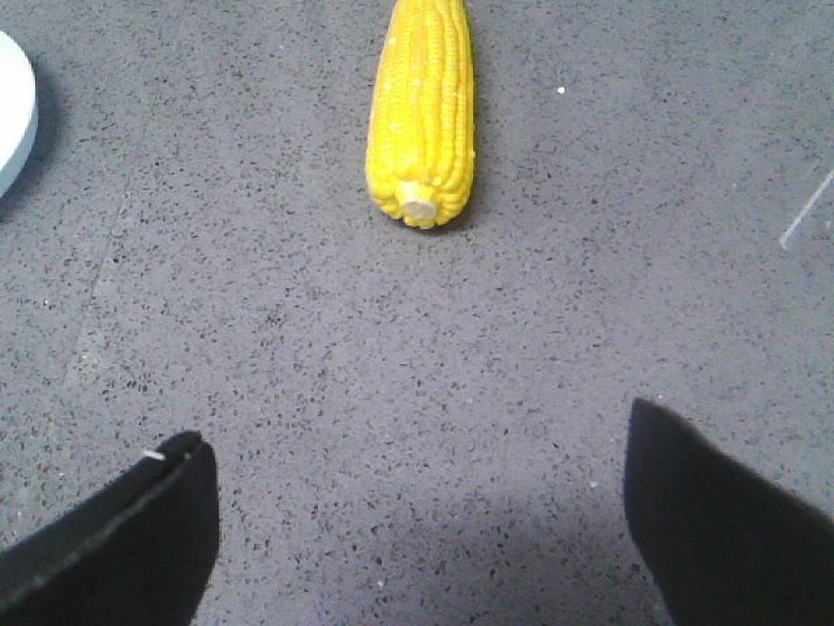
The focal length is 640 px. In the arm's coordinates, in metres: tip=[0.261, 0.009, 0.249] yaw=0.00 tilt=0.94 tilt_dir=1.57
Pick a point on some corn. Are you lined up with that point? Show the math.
Corn: at (421, 129)
Going straight down, the gripper lands at: (433, 599)
Offset right in the picture: about 0.001 m
Offset up in the picture: about 0.184 m
Picture right, in the arm's axes = (cos(yaw), sin(yaw)) = (cos(0.00), sin(0.00)) = (1.000, 0.000)
Picture up, in the arm's axes = (-sin(yaw), cos(yaw)) = (0.000, 1.000)
Move = offset right * picture right + offset up * picture up = 0.001 * (1.000, 0.000) + 0.184 * (0.000, 1.000) = (0.001, 0.184) m
Target = tip + move = (0.261, 0.009) + (0.001, 0.184) = (0.262, 0.193) m
Length of the move = sqrt(0.001^2 + 0.184^2) = 0.184 m
Lined up (within 0.02 m)? 0.184 >= 0.02, so no
